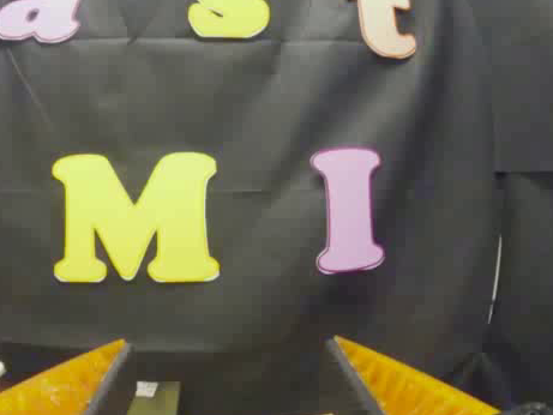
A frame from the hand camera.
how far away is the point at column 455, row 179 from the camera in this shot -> It's 87.5 centimetres away.
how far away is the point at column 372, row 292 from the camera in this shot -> It's 84.2 centimetres away.
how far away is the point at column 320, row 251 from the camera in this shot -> It's 81.8 centimetres away.
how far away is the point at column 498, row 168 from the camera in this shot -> It's 88.9 centimetres away.
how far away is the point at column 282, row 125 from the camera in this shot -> It's 82.0 centimetres away.
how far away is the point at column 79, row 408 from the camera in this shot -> It's 8.8 centimetres away.
